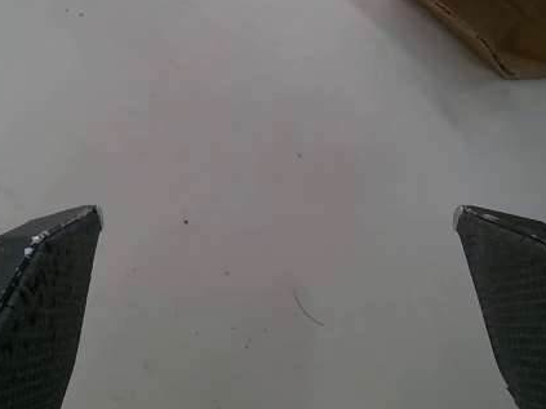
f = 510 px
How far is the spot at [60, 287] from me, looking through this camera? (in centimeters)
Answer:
8
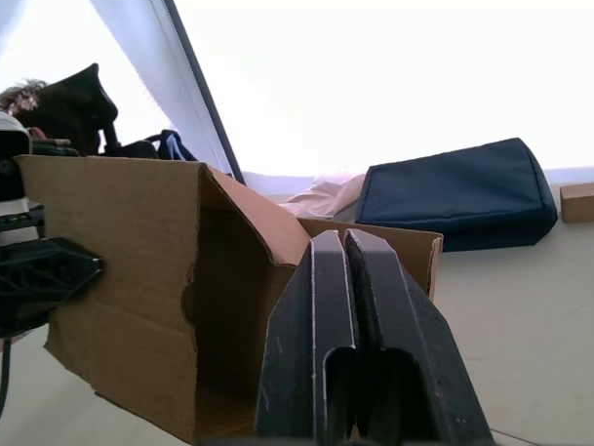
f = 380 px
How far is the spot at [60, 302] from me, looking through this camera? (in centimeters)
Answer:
16
